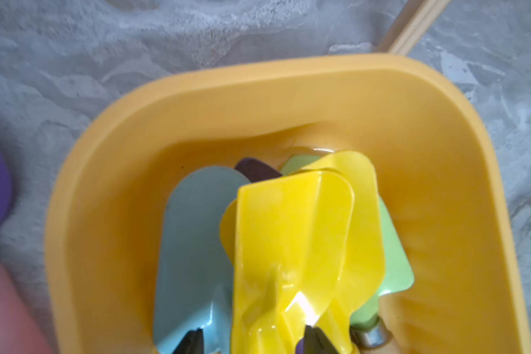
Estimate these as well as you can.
Reading the objects left to right like words in a sentence, does the pale green blade at x=396, y=265 come before or after the blue-grey blade at x=194, y=251?
Answer: after
If a robot used the blue-grey blade at x=194, y=251's position as its estimate of where the pale green blade at x=396, y=265 is, which way would that estimate be off in the image, left or right?
Answer: left
Which side edge of the frame is the storage box at x=450, y=193 farthest from: left or right?
Answer: left
